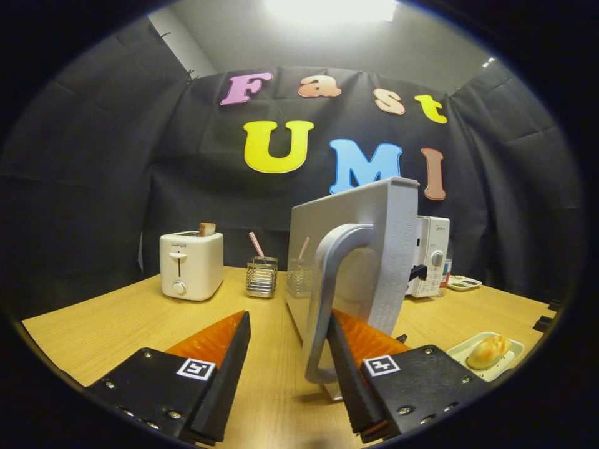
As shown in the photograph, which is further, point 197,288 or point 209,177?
point 209,177

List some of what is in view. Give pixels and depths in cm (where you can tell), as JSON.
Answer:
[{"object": "microwave", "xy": [431, 255], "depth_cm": 42.5}, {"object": "glossy bun", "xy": [488, 351]}, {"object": "white rectangular tray", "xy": [511, 358]}]

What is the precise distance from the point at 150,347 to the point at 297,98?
115.3 cm

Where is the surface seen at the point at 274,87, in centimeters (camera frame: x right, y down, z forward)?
(-11.6, -83.2, 83.7)

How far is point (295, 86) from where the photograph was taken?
0.84m

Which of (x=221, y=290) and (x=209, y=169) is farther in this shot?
(x=209, y=169)

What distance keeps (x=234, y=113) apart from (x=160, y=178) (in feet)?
1.63

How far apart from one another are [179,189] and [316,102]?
0.80 meters

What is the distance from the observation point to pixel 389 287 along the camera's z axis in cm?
12.2

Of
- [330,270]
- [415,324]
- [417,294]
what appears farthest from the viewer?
[417,294]

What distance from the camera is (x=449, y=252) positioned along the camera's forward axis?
44.6cm

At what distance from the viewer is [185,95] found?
812 millimetres

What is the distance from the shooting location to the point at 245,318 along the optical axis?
0.417 ft

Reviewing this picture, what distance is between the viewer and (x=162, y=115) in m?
0.71

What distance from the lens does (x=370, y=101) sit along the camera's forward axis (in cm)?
82.3

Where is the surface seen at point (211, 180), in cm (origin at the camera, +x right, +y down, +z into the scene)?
(-36.2, -21.5, 78.0)

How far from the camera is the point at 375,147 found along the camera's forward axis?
79.6 cm

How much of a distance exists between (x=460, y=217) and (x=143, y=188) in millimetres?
1507
